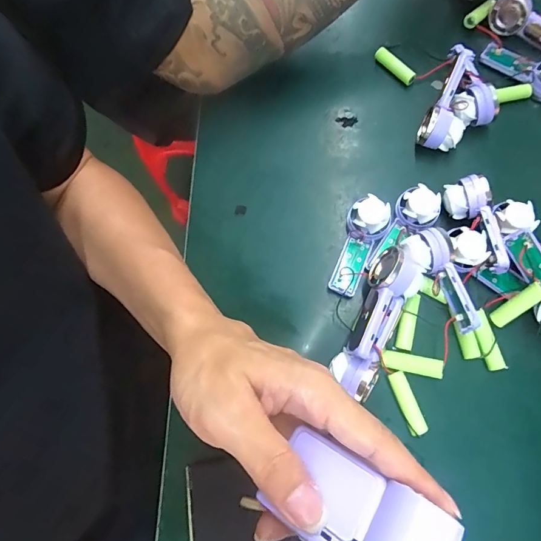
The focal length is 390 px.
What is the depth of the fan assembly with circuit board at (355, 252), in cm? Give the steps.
Endpoints: (379, 198), (332, 292)
Actual size ≈ 9.5 cm
Size in pixels = √((379 - 332)² + (292 - 198)²) = 105 px
Distance = focal length · actual size / size in pixels = 390 · 9.5 / 105 = 35.3 cm
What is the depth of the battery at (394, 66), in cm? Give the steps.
Endpoints: (376, 51), (413, 81)
Actual size ≈ 5.3 cm
Size in pixels = √((413 - 376)² + (81 - 51)²) = 48 px
Distance = focal length · actual size / size in pixels = 390 · 5.3 / 48 = 43.1 cm
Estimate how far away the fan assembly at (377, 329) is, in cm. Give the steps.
Endpoints: (423, 248), (353, 399)
Actual size ≈ 13.7 cm
Size in pixels = √((423 - 353)² + (399 - 248)²) = 166 px
Distance = focal length · actual size / size in pixels = 390 · 13.7 / 166 = 32.2 cm
